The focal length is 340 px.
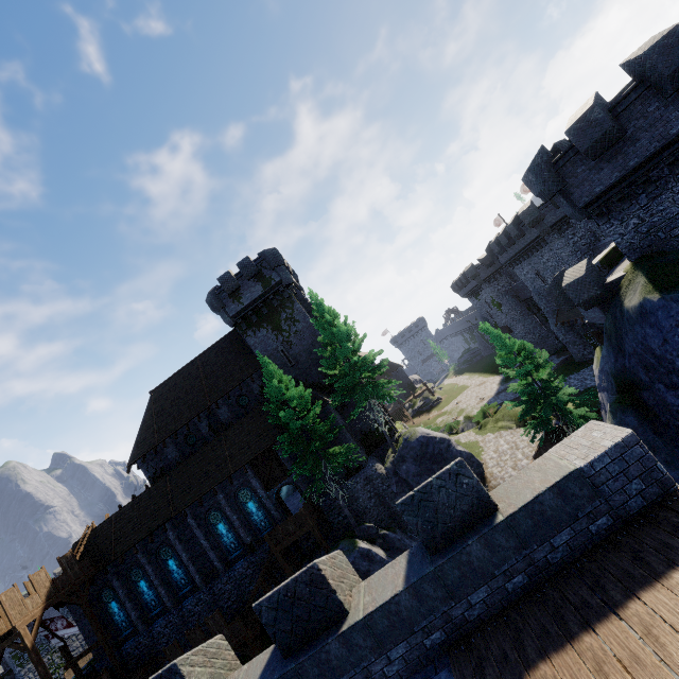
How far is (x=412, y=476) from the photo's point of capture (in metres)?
23.1

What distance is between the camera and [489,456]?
27469 mm

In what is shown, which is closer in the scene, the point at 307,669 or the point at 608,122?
the point at 307,669

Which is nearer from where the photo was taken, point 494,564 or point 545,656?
point 545,656

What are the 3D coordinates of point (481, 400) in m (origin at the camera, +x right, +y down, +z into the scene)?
(20.59, 8.87, 49.34)

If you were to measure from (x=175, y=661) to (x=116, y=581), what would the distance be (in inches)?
1158

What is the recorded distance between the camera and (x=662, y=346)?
45.6ft

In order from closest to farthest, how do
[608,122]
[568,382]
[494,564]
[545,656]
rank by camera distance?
[545,656], [494,564], [608,122], [568,382]

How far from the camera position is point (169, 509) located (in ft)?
89.8

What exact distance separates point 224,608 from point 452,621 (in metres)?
28.1

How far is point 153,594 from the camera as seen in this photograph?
89.2ft

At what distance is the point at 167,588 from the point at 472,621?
31.1 meters

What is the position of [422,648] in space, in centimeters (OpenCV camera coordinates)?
(127, 470, 516)

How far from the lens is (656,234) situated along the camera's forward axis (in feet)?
49.7

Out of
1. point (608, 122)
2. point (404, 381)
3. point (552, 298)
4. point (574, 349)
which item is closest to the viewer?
point (608, 122)

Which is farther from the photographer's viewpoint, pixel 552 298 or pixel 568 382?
pixel 568 382

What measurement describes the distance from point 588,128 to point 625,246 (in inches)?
226

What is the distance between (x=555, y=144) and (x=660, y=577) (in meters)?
20.5

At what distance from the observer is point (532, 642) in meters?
4.37

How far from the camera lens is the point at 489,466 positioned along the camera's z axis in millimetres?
26484

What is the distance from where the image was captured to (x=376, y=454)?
2875 cm

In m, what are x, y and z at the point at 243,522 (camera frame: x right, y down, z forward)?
(-7.58, 14.45, 26.80)

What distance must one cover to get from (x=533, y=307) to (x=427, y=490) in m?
52.8
